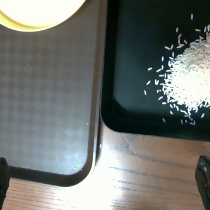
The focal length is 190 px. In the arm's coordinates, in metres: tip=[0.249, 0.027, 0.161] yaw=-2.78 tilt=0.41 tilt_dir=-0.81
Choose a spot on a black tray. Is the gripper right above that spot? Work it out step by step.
Black tray: at (147, 111)
Where the gripper would land: (119, 124)
Error right in the image ≈ 0.038 m
Error up in the image ≈ 0.018 m
Image right, in the arm's axes = (cos(yaw), sin(yaw)) = (cos(-2.78), sin(-2.78)) = (-0.935, -0.354)
Image up, in the arm's axes = (-sin(yaw), cos(yaw)) = (0.354, -0.935)
Move = error right × image right + error up × image up = 0.038 × (-0.935, -0.354) + 0.018 × (0.354, -0.935) = (-0.029, -0.030) m
New position = tip + move = (0.249, 0.027) + (-0.029, -0.030) = (0.220, -0.003) m
Distance to move = √((-0.029)² + (-0.030)²) = 0.042 m
Lined up (within 0.02 m)? 0.042 ≥ 0.02, so no
